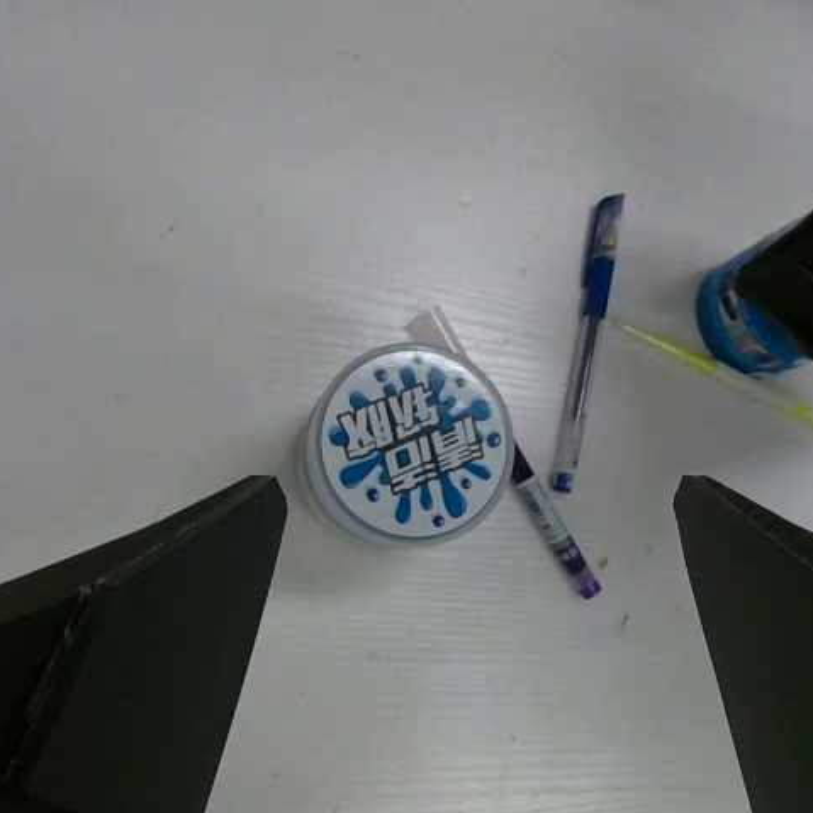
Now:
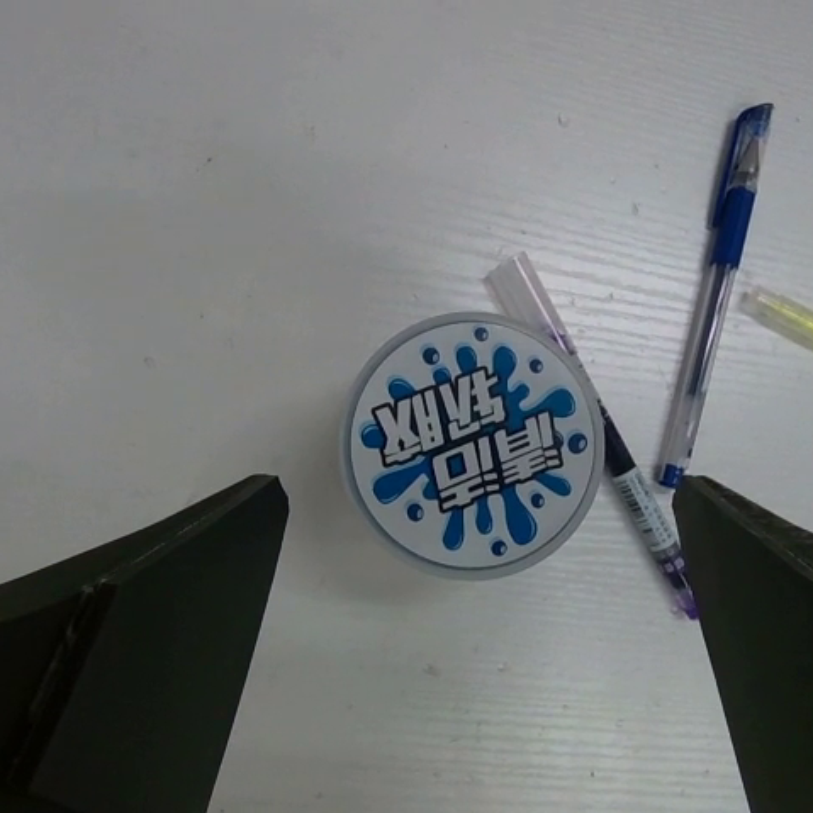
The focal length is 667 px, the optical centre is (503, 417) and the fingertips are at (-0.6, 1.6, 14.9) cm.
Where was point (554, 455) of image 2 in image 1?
[477, 449]
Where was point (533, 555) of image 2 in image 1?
[465, 526]
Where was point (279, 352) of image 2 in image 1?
[234, 385]
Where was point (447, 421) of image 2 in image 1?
[395, 424]
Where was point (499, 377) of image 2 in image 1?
[433, 391]
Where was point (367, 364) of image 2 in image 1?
[332, 381]
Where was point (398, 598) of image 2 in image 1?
[340, 592]
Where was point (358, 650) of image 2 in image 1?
[307, 640]
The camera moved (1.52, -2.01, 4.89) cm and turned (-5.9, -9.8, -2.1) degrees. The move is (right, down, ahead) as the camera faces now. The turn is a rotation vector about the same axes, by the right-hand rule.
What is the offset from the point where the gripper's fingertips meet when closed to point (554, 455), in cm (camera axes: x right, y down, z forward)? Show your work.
Same point in image 1: (477, 449)
Lens distortion: small
With the camera's turn undone = (477, 449) rotated by (5.9, 9.8, 2.1) degrees = (592, 381)
Shift in y = 381 − 455 = -74 px
Pixels from centre = 381 − 417 = -36 px
Depth = (focal length × move down − pixels from centre × move ahead) ÷ shift = (667 × (-2.01) − (-36) × 4.89) ÷ (-74) = (-1340.67 − (-176.04)) ÷ (-74) = -1164.63 ÷ (-74) = 15.7 cm
Right of the camera = (x − centre x) × depth ÷ focal length = (554 − 503) × 15.7 ÷ 667 = 1.2 cm
Down from the camera = (y − centre y) × depth ÷ focal length = (455 − 417) × 15.7 ÷ 667 = 0.9 cm
Offset = (right, down, depth) − fingertips = (1.2, 0.9, 15.7) − (-0.6, 1.6, 14.9) = (1.8, -0.7, 0.8) cm
Between the fingers? maybe
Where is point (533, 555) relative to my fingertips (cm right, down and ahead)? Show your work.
Same point in image 1: (465, 526)
Lens distortion: small
With the camera's turn undone = (465, 526) rotated by (5.9, 9.8, 2.1) degrees = (577, 457)
Shift in y = 457 − 555 = -98 px
Pixels from centre = 457 − 417 = 40 px
Depth = (focal length × move down − pixels from centre × move ahead) ÷ shift = (667 × (-2.01) − 40 × 4.89) ÷ (-98) = (-1340.67 − 195.6) ÷ (-98) = -1536.27 ÷ (-98) = 15.7 cm
Right of the camera = (x − centre x) × depth ÷ focal length = (533 − 503) × 15.7 ÷ 667 = 0.7 cm
Down from the camera = (y − centre y) × depth ÷ focal length = (555 − 417) × 15.7 ÷ 667 = 3.2 cm
Offset = (right, down, depth) − fingertips = (0.7, 3.2, 15.7) − (-0.6, 1.6, 14.9) = (1.3, 1.6, 0.8) cm
Between the fingers? maybe
